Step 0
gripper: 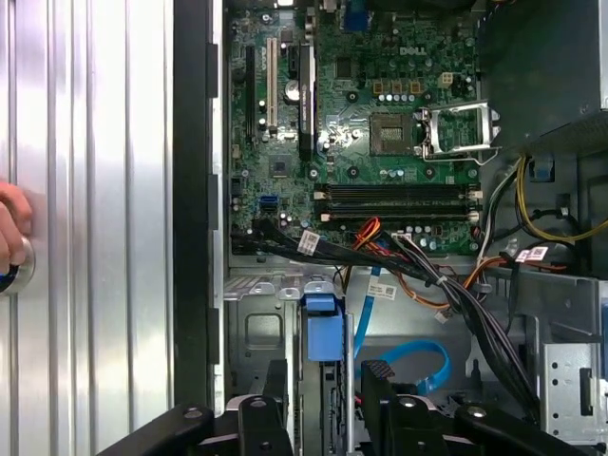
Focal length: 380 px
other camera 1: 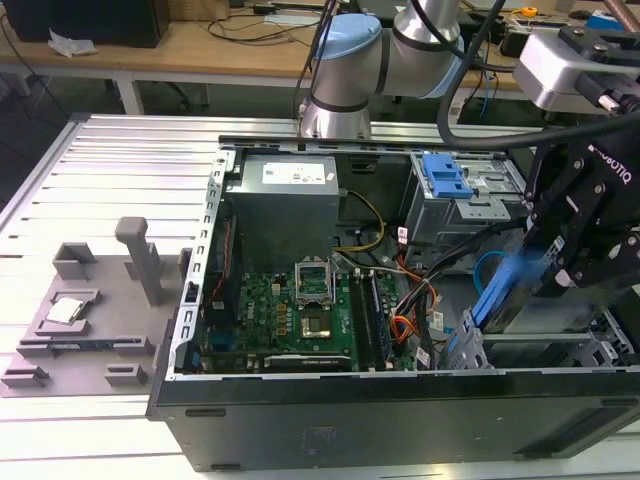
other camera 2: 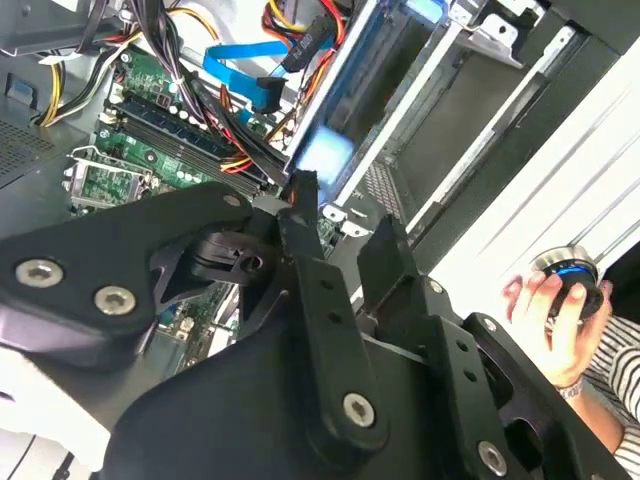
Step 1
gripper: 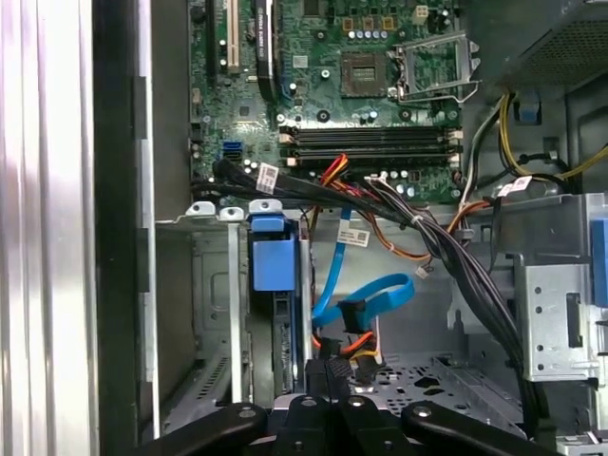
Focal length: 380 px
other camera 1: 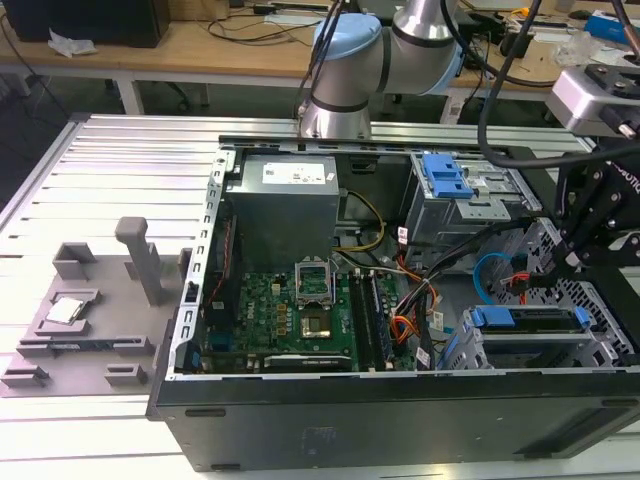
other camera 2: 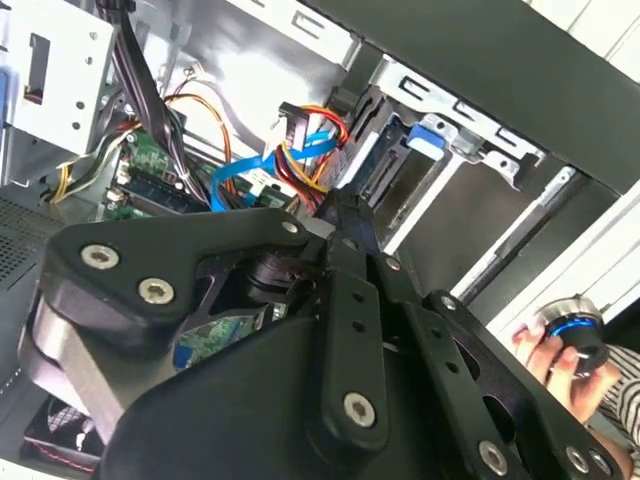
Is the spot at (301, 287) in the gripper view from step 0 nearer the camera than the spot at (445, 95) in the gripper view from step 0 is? Yes.
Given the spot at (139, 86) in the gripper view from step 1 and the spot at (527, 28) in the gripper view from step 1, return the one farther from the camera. spot at (527, 28) in the gripper view from step 1
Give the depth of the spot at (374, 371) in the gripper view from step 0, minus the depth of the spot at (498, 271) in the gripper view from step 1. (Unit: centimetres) -16.3
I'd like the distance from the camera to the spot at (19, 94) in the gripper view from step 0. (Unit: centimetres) 38.3
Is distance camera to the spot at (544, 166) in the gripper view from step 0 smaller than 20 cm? No.
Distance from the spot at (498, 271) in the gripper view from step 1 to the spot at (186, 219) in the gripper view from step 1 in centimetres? 24.2
